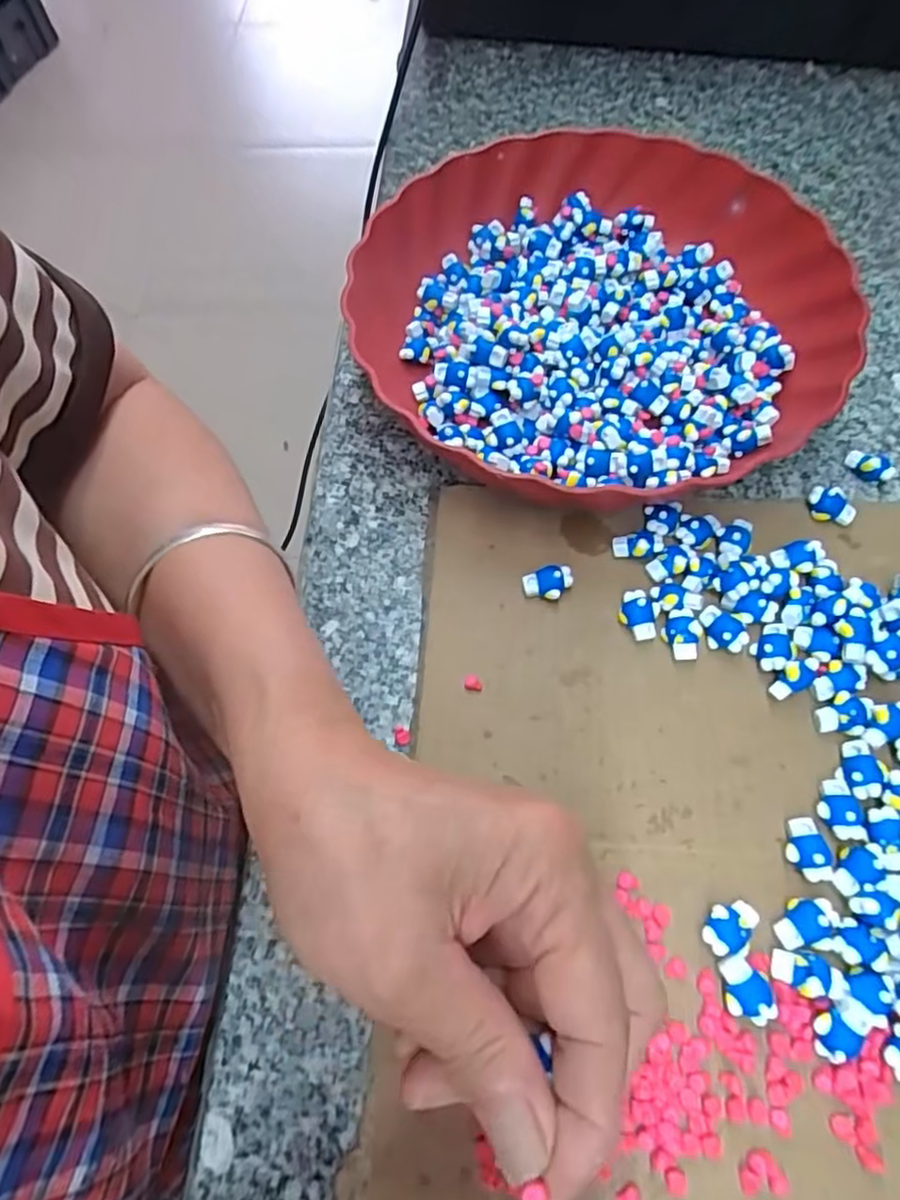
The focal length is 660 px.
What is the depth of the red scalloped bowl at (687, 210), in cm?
34.9
